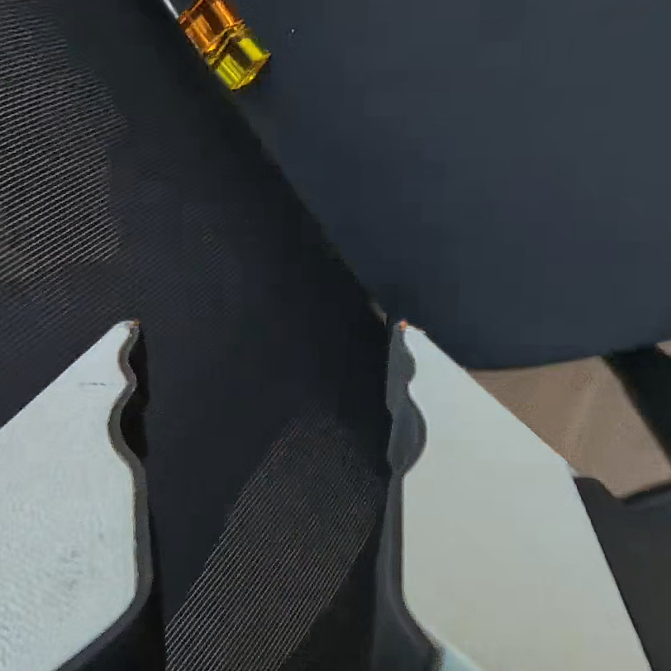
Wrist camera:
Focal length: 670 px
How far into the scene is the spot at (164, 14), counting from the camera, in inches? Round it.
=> roughly 16 inches
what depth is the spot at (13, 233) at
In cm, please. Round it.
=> roughly 23 centimetres
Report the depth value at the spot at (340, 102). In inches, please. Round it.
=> roughly 17 inches
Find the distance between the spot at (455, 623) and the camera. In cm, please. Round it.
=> roughly 7 centimetres
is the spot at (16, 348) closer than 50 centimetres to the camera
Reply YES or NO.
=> YES
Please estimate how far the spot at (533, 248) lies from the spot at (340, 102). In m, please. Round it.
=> roughly 0.15 metres
